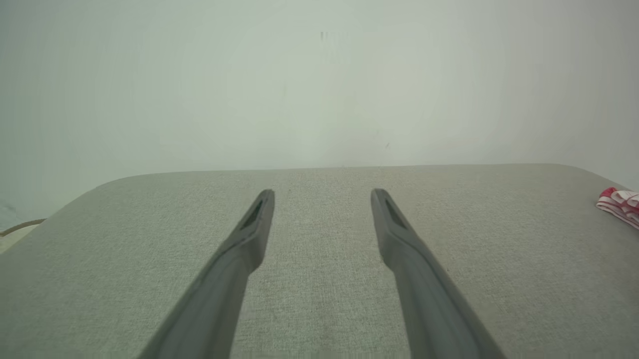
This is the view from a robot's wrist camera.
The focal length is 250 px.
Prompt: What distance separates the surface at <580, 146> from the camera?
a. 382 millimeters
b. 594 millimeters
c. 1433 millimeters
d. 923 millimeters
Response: b

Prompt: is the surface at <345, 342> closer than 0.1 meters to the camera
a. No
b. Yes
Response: a

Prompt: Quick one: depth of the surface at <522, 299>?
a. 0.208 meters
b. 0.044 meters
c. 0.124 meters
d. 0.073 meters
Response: a

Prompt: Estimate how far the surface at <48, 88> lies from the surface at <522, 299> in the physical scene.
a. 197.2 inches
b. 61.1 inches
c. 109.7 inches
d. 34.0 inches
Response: d

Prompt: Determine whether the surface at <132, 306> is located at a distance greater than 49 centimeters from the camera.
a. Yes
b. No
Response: b

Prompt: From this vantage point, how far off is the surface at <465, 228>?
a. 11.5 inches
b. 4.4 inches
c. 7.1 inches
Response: a

